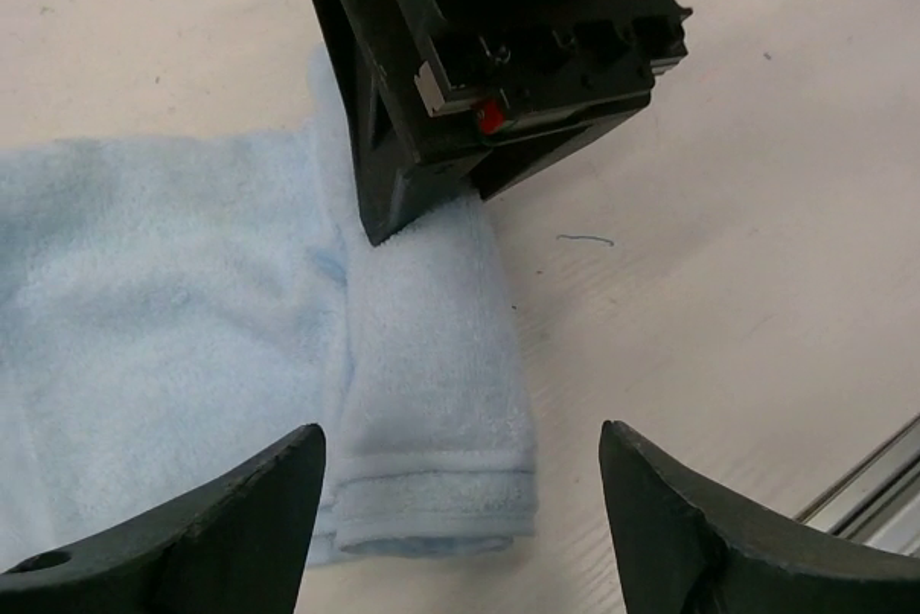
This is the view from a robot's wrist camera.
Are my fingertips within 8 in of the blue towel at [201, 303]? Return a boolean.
true
